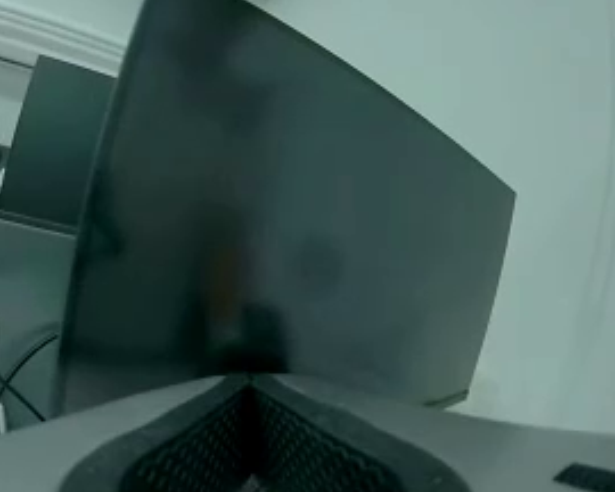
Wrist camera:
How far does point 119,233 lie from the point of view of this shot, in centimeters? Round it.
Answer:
18 centimeters from the camera.
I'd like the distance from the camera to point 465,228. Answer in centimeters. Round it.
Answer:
I'd say 44 centimeters.
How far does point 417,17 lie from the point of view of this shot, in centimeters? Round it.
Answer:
About 116 centimeters.
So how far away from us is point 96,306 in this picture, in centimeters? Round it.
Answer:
Around 18 centimeters.
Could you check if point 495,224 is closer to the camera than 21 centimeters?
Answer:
No.
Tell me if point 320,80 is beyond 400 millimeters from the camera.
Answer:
No.
